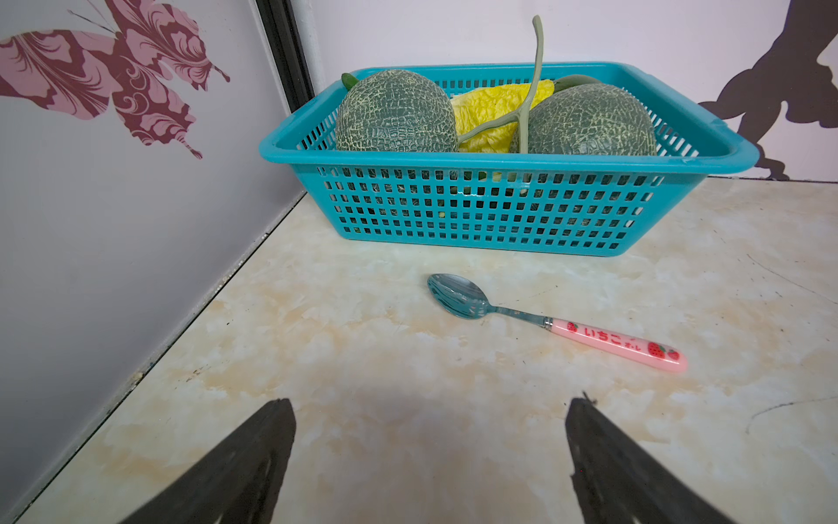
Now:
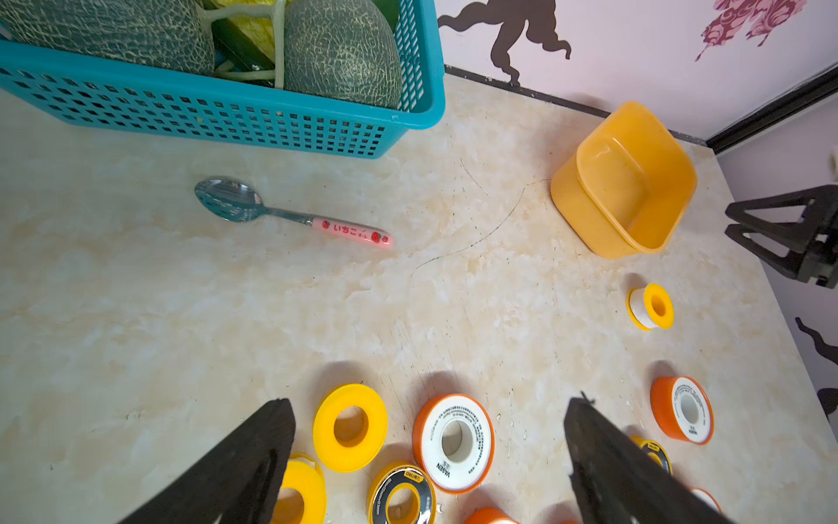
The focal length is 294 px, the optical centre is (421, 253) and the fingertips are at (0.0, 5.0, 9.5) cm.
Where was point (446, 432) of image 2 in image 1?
out of view
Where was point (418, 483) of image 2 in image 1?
out of view
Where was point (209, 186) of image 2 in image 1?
[439, 276]
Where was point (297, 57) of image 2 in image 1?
[543, 140]
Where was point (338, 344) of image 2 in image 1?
out of view
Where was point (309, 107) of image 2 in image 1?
[565, 162]
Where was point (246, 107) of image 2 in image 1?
[495, 175]
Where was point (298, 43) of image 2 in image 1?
[544, 128]
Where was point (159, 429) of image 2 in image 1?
out of view
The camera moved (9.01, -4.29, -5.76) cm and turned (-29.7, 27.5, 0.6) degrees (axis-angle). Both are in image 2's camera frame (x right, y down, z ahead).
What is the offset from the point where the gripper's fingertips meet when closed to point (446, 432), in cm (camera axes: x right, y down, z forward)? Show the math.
In image 1: out of view, so can't triangulate
Depth ~ 27.5 cm
Right of the camera ~ 2.3 cm
Down from the camera ~ 15.8 cm
Offset = (right, down, depth) - fingertips = (2.3, 15.8, 27.5) - (0.0, 5.0, 9.5) = (2.3, 10.8, 18.0) cm
Would closing now pinch that exact spot? no
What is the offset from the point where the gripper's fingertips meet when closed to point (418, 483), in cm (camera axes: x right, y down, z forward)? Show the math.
In image 1: out of view, so can't triangulate
Depth ~ 24.0 cm
Right of the camera ~ -0.2 cm
Down from the camera ~ 17.6 cm
Offset = (right, down, depth) - fingertips = (-0.2, 17.6, 24.0) - (0.0, 5.0, 9.5) = (-0.2, 12.6, 14.5) cm
Would closing now pinch that exact spot? no
